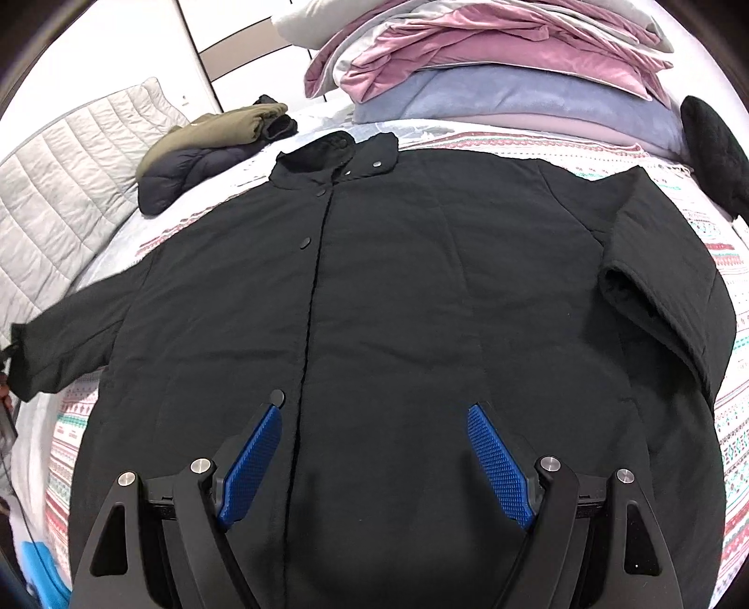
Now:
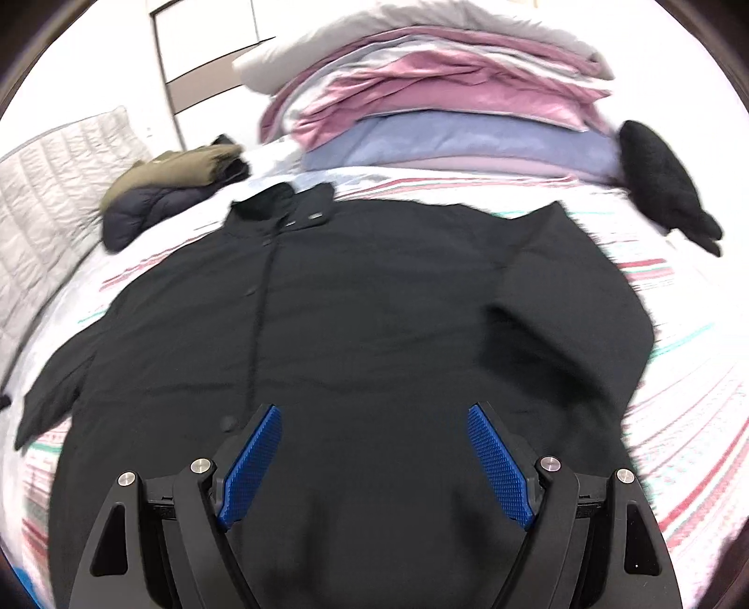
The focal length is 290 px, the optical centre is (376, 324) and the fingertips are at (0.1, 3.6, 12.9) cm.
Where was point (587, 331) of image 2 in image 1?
[689, 312]
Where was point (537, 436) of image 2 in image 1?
[641, 428]
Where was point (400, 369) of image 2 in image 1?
[493, 338]
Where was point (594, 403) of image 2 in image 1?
[694, 394]
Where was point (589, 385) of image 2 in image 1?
[693, 373]
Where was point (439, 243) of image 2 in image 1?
[524, 197]
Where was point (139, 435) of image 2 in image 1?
[170, 408]
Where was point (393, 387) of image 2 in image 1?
[486, 360]
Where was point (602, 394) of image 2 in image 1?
[705, 384]
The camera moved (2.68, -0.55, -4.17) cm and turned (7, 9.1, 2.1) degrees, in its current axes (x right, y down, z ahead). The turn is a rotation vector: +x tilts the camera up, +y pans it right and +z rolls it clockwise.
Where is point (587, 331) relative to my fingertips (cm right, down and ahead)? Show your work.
In image 1: (689, 312)
Lens distortion: too large to triangulate
Depth ≈ 18.4 cm
Right of the camera ≈ 16.7 cm
Down from the camera ≈ 0.5 cm
From the fingertips = (right, down, depth) − fingertips = (16.7, 0.5, 18.4) − (0.1, 3.6, 12.9) = (16.6, -3.1, 5.5) cm
Between the fingers? no
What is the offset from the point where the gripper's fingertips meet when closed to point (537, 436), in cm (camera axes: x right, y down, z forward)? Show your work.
In image 1: (641, 428)
Lens distortion: too large to triangulate
Depth ≈ 15.9 cm
Right of the camera ≈ 10.6 cm
Down from the camera ≈ 7.4 cm
From the fingertips = (right, down, depth) − fingertips = (10.6, 7.4, 15.9) − (0.1, 3.6, 12.9) = (10.5, 3.8, 3.0) cm
Between the fingers? no
